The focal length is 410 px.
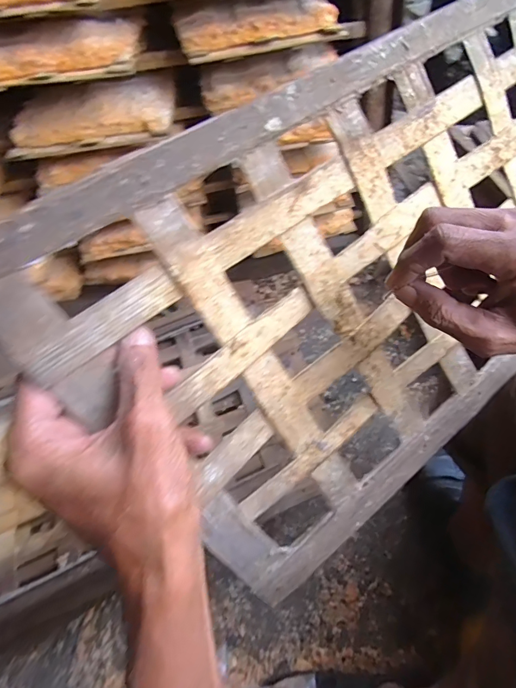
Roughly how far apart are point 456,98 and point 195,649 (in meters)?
0.411

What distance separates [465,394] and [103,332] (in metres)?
0.309

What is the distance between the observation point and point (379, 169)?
288 millimetres

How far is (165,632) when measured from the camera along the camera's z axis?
0.229 m

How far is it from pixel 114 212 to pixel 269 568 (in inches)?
11.23

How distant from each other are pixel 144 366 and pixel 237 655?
59.5 cm

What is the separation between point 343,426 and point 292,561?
113mm

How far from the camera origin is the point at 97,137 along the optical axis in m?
0.602

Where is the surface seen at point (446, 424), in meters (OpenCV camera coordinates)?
(0.178, 0.073, 0.365)

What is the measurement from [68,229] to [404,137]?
0.788 feet

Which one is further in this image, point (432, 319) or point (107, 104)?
point (107, 104)

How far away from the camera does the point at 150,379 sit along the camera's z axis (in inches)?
10.02

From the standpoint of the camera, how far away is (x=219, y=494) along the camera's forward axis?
315 mm

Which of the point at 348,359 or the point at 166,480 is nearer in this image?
the point at 166,480

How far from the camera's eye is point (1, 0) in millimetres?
463

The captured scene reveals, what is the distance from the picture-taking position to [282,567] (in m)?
0.350

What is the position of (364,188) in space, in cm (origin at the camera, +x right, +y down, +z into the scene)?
(8.3, -12.0, 29.0)

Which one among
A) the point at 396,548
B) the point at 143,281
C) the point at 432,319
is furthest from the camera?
the point at 396,548

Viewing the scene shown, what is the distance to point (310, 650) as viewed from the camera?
658mm

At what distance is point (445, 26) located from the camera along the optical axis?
270 millimetres

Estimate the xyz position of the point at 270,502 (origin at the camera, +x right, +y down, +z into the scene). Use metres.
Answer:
(0.015, 0.116, 0.329)

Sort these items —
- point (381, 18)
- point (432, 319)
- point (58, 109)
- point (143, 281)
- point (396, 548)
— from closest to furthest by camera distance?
1. point (432, 319)
2. point (143, 281)
3. point (381, 18)
4. point (58, 109)
5. point (396, 548)

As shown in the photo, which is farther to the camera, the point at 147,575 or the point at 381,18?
the point at 381,18
